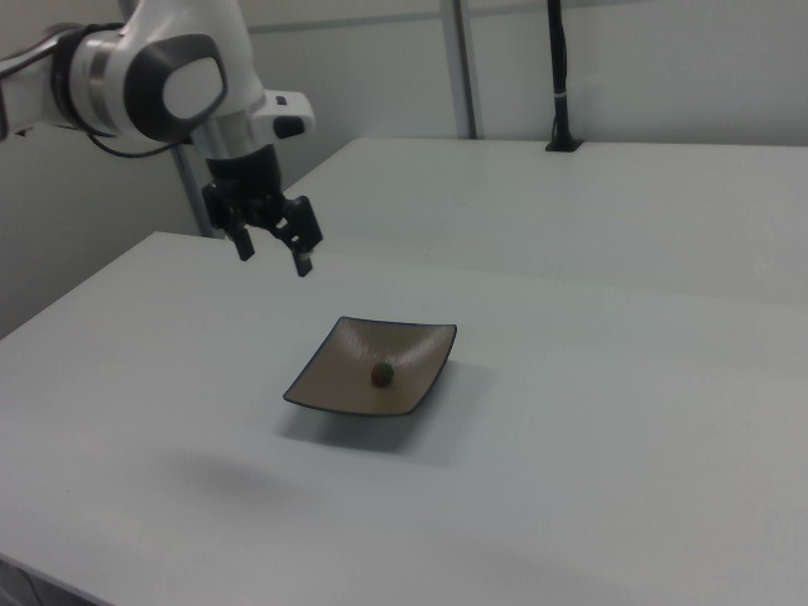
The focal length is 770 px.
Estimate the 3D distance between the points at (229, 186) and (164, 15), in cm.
19.4
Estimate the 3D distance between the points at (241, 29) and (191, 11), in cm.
6.1
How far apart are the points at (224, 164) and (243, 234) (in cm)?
13.9
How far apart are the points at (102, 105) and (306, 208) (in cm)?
24.3
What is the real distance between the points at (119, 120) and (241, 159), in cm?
15.6
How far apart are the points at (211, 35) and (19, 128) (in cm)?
19.3
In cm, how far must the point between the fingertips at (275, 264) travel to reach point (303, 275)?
5.0
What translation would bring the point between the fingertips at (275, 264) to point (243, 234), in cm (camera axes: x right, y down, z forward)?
-4.0, -3.7, 0.2
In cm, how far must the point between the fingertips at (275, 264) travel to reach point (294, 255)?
5.9
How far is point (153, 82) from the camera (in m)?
0.664
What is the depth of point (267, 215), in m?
0.865
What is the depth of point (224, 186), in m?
0.829
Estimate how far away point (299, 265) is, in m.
0.895
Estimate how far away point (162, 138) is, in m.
0.701
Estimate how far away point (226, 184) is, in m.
0.826
